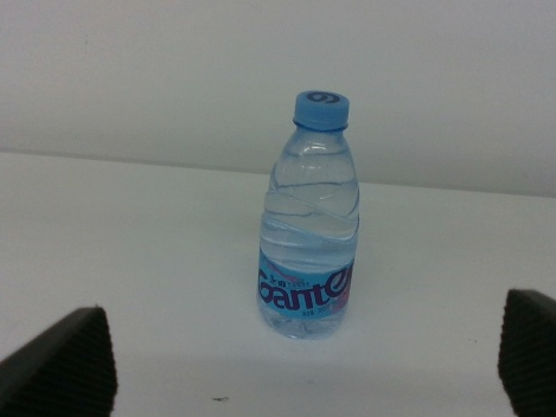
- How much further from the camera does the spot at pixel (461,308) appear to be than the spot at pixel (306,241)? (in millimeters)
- 94 millimeters
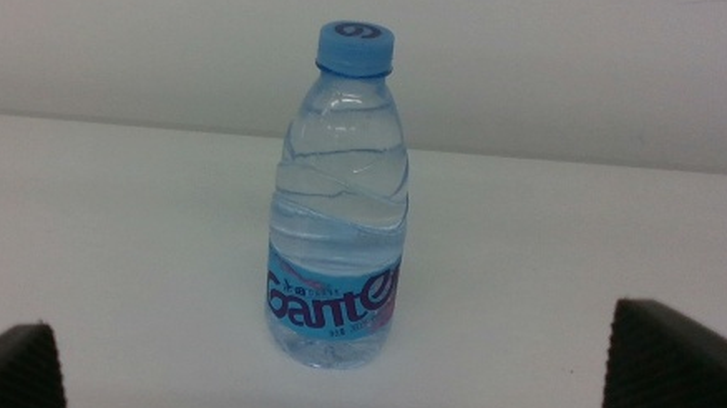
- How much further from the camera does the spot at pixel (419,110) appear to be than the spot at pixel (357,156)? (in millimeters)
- 316 millimeters
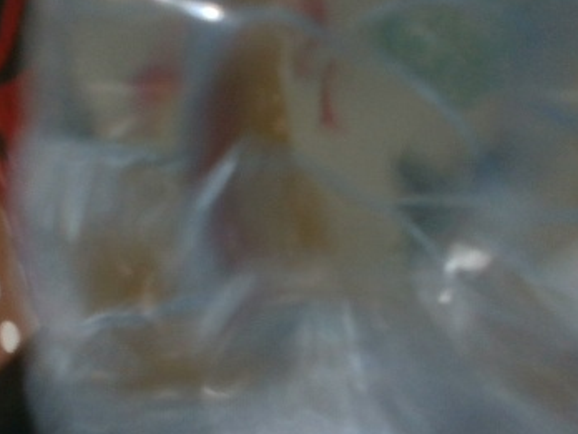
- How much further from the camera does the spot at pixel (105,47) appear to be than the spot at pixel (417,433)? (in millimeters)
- 45 millimeters
